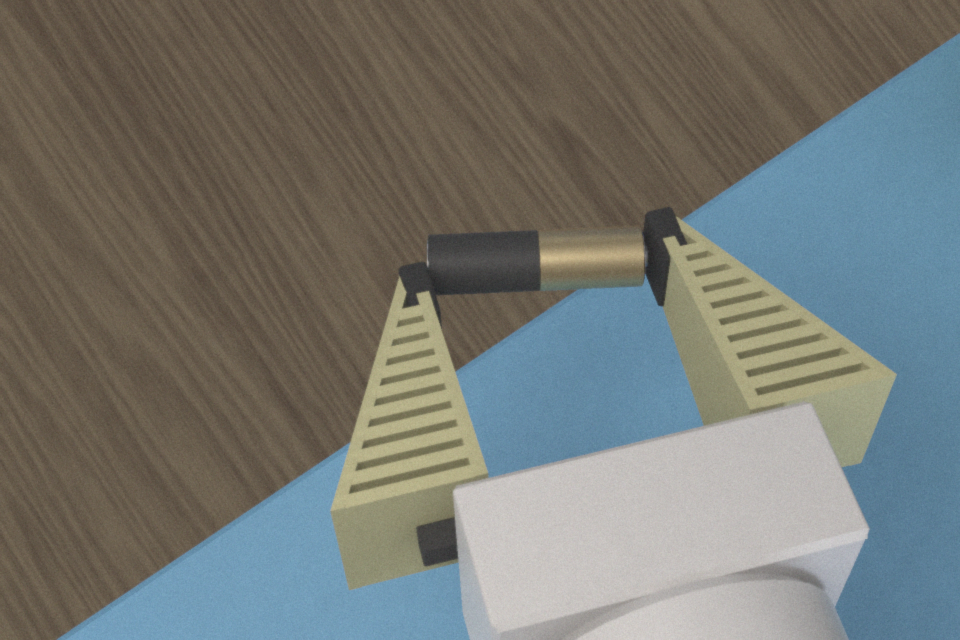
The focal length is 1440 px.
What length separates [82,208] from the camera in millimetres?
1355

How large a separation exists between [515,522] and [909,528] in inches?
8.50

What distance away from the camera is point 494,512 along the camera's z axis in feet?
0.88

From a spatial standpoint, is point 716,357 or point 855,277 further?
point 855,277

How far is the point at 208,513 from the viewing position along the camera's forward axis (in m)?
1.29

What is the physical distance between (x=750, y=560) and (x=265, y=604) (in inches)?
8.52

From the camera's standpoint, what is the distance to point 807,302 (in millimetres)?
458

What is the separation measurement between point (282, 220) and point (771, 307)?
1069 mm

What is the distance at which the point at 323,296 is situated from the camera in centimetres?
132.9

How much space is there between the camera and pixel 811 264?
1.510 ft

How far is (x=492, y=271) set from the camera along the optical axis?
0.33m

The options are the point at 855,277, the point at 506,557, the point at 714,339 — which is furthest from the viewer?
the point at 855,277

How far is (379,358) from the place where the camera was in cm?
30.8

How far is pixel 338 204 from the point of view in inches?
53.13

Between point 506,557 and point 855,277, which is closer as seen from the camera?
point 506,557

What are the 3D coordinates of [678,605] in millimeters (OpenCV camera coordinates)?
(35, 50, 254)

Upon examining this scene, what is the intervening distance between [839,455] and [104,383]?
108.2cm

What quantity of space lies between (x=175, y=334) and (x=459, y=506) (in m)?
1.09

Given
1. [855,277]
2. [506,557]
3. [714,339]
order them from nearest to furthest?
[506,557] → [714,339] → [855,277]

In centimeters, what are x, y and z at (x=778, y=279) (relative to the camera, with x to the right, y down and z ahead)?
(9.5, -1.3, 45.9)

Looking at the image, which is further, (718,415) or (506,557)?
(718,415)

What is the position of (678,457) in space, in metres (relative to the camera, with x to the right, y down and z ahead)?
(0.038, 0.026, 0.273)

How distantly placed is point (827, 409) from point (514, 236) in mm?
82
